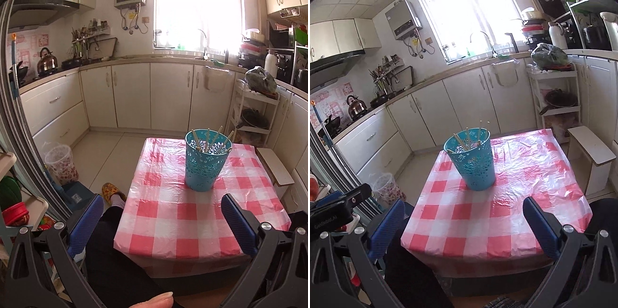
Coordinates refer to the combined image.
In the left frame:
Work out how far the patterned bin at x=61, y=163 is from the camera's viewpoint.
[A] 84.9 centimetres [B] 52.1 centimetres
[A] 84.9 centimetres
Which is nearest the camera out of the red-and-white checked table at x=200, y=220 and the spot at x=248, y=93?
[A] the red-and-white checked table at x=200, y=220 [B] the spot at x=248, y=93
[A] the red-and-white checked table at x=200, y=220
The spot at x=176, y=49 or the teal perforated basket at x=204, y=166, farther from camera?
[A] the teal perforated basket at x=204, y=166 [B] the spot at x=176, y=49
[B] the spot at x=176, y=49
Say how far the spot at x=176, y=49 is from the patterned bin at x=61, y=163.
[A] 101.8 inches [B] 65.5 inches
[B] 65.5 inches
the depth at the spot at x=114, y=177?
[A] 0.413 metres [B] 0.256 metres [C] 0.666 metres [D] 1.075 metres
[D] 1.075 metres
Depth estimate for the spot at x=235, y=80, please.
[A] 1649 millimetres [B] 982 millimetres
[B] 982 millimetres
